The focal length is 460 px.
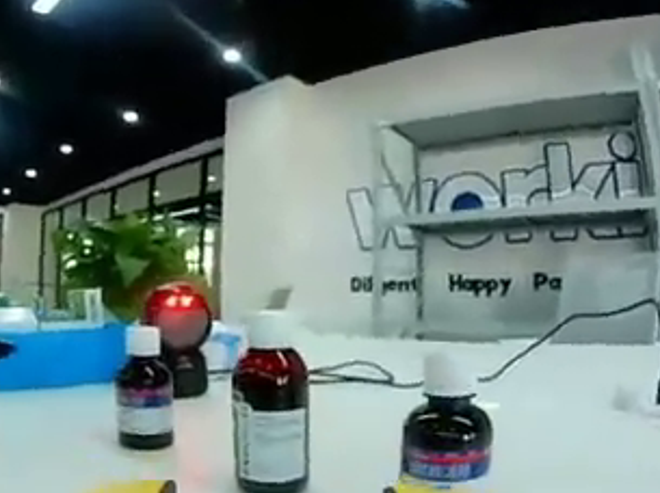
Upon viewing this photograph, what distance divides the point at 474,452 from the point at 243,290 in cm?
342.8

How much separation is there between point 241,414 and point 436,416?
115 millimetres

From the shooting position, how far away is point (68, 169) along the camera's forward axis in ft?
17.439

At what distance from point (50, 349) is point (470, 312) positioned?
249.3cm

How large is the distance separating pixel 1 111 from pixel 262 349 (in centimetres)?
491.1

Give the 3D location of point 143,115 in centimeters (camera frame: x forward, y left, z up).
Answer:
(420.7, 183.9, 133.6)

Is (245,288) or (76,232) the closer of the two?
(76,232)

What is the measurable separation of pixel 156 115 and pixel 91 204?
2.424m

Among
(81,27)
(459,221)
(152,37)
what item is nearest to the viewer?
(459,221)

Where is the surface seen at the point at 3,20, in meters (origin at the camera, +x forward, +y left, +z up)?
(2.374, 2.287, 1.677)

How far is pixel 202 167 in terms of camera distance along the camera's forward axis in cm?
468.5

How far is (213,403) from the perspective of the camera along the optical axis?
1.597 ft

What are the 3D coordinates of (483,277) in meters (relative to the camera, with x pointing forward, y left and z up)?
(2.629, -0.917, -0.180)

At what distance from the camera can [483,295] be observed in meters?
2.621

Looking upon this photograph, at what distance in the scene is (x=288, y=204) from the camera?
11.194 feet

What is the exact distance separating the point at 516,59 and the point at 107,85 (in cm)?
332.1

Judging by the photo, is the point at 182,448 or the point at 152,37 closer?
the point at 182,448

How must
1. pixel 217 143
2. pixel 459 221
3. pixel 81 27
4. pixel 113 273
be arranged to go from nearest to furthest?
pixel 113 273 < pixel 459 221 < pixel 81 27 < pixel 217 143

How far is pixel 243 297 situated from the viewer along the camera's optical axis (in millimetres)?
3529

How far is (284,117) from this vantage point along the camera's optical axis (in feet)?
11.271

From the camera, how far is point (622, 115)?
204.1cm

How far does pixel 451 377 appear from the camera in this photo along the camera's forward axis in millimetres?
210

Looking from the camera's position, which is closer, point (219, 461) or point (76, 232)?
point (219, 461)
